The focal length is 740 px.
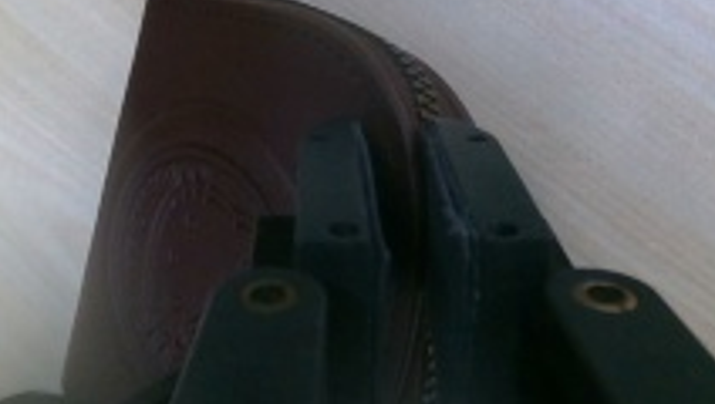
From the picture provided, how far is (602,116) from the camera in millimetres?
157

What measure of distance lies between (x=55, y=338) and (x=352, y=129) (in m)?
0.13

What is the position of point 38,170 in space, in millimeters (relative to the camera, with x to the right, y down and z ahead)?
(-82, -8, 186)

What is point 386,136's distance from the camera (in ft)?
0.32

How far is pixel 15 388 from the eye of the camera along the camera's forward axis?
200 millimetres

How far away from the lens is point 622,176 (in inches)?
6.26

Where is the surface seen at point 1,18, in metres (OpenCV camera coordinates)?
(-0.090, -0.047, 0.178)

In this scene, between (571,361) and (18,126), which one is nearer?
(571,361)

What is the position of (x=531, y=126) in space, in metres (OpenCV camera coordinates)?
(0.038, -0.017, 0.160)

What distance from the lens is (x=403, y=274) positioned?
0.311 ft

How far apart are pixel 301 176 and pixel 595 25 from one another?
9.3 cm

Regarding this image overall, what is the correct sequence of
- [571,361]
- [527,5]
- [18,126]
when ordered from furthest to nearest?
[18,126], [527,5], [571,361]

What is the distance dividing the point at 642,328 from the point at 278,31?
0.06 m

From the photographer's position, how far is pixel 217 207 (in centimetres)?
11.0

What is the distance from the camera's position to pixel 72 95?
179mm

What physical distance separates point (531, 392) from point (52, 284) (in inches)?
5.98

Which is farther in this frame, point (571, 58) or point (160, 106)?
point (571, 58)

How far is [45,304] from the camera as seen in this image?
0.634ft

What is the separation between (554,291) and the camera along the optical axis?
0.07 m

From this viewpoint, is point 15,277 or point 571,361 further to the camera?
point 15,277

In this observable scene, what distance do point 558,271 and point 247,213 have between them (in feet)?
0.16

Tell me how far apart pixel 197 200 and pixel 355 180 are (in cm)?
3.6

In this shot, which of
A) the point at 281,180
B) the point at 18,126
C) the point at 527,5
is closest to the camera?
the point at 281,180
